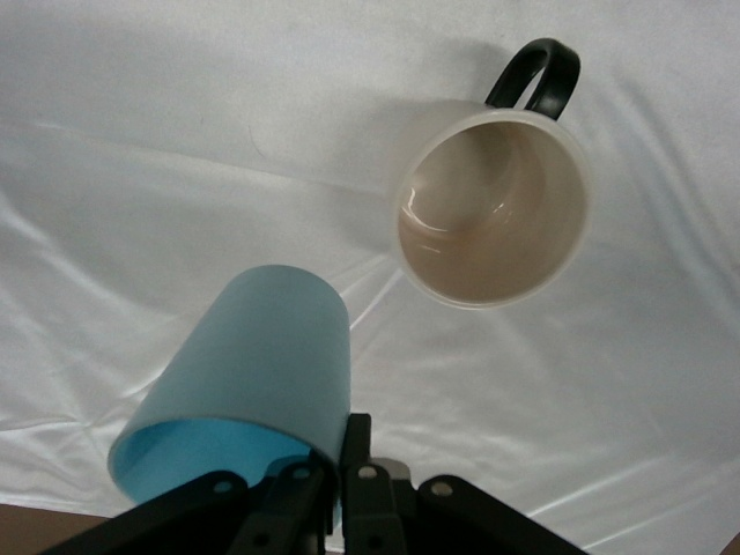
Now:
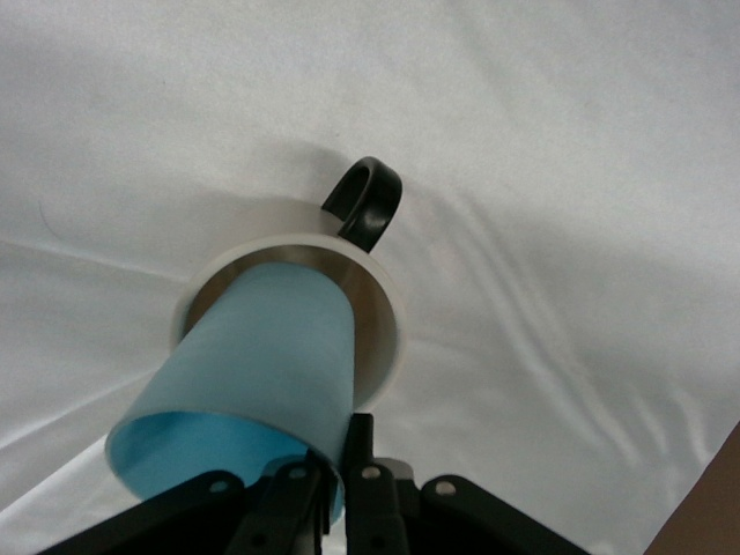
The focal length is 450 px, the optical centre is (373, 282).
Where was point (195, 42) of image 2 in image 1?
out of view
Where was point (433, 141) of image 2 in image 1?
[596, 31]
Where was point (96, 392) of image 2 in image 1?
hidden
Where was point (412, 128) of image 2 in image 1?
[575, 20]
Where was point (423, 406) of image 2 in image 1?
[574, 305]
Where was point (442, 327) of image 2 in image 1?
[596, 226]
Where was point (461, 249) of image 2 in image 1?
[620, 144]
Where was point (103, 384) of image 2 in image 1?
hidden
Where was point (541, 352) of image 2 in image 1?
[700, 249]
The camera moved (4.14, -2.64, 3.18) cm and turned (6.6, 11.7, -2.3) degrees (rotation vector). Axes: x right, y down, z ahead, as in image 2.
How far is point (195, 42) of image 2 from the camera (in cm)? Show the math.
Match in image 1: out of view, so can't triangulate
Depth by eye ≈ 20.6 cm
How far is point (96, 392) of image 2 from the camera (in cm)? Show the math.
Match in image 1: hidden, so can't triangulate
Depth by eye ≈ 25.8 cm
